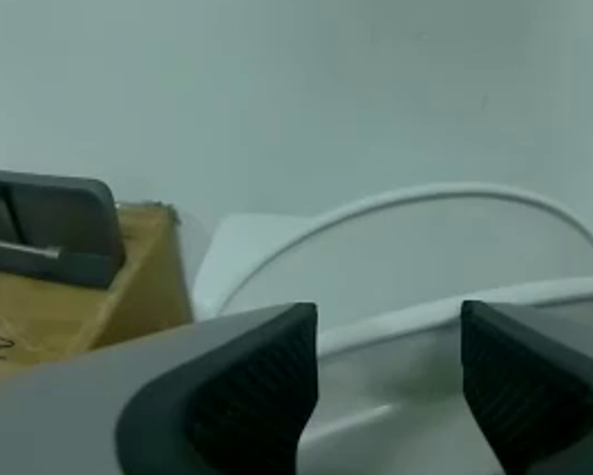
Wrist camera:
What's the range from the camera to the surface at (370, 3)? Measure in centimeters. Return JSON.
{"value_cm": 30.5}
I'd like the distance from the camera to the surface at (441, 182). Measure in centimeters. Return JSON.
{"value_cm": 41.7}
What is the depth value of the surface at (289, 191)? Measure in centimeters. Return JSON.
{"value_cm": 44.7}
